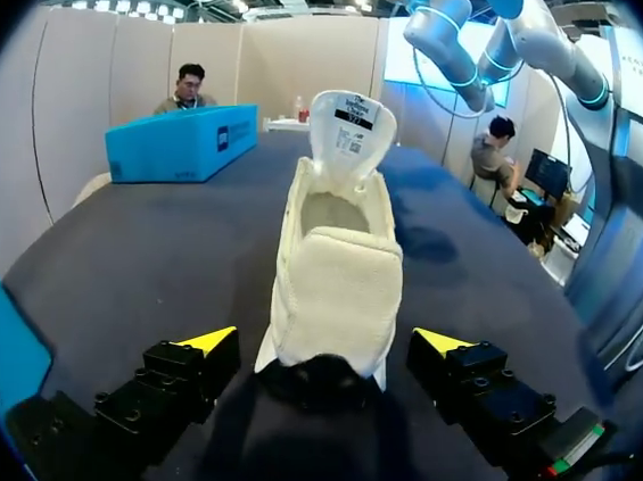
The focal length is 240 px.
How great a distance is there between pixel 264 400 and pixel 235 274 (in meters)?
0.134

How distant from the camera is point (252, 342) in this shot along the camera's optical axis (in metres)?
0.172

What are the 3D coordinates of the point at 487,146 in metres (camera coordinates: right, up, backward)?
(1.270, 0.729, -1.421)

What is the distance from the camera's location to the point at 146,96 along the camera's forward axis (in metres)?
1.532

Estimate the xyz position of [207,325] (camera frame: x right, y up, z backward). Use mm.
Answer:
(-96, -71, -177)

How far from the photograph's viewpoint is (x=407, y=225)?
0.353m

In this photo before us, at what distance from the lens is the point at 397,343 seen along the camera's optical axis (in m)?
0.182

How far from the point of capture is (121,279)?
0.652 ft

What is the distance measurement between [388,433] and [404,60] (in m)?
2.147

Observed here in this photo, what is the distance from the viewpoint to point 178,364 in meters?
0.059

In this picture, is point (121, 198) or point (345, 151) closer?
point (345, 151)

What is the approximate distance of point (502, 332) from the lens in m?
0.185

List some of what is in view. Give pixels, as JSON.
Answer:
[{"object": "sneaker", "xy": [335, 271]}]

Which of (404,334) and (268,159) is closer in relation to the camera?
(404,334)

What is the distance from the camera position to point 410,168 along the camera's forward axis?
2.141ft

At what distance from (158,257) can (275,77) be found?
2.487 metres

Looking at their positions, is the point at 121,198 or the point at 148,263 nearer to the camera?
the point at 148,263

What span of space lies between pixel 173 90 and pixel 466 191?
2604 millimetres
